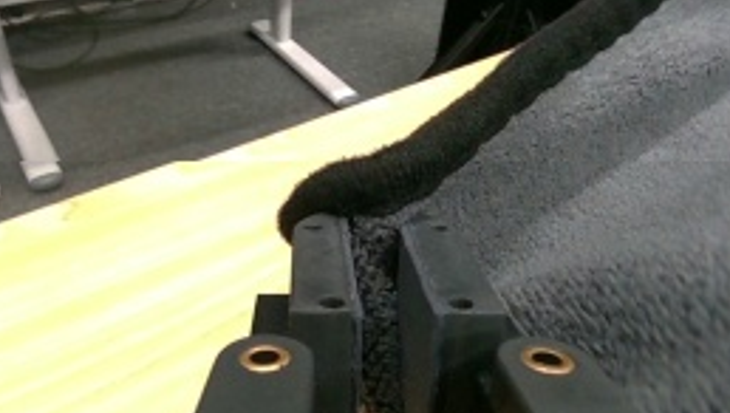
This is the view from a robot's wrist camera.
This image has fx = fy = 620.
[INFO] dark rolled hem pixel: column 499, row 103
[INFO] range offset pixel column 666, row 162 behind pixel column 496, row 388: 2.7 inches
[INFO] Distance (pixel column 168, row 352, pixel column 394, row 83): 60.6 inches
